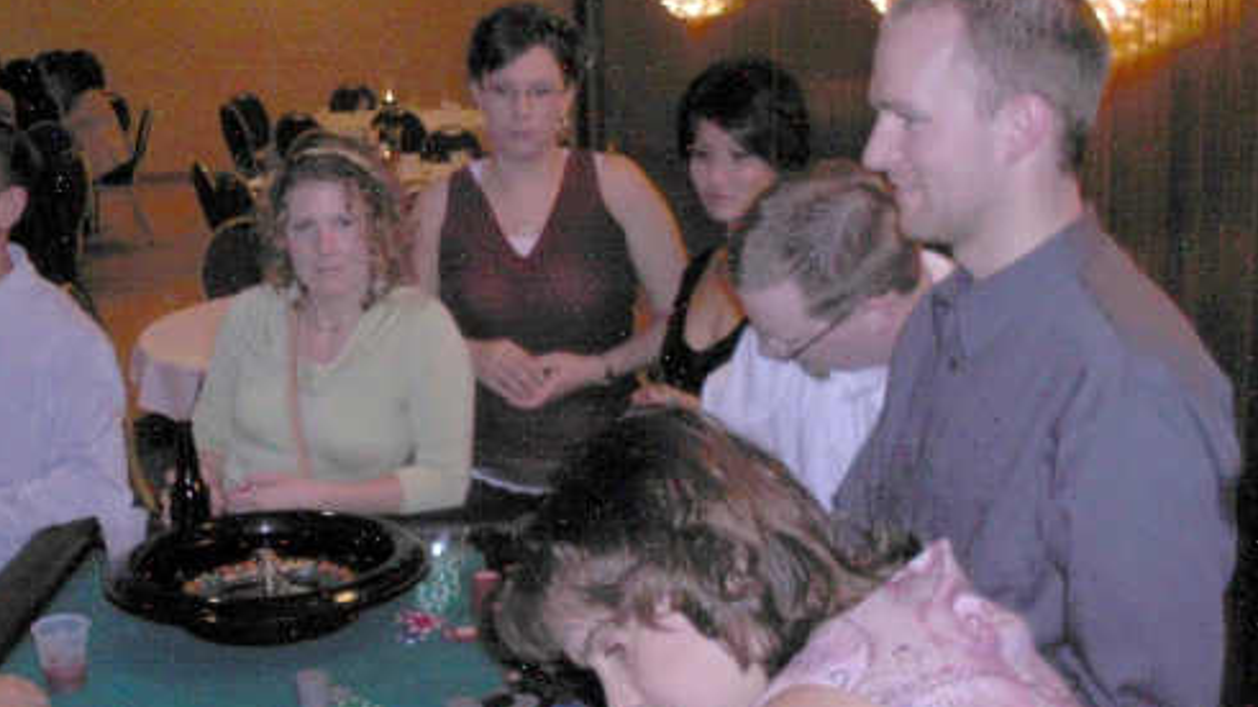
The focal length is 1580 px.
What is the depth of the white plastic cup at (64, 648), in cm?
200.6
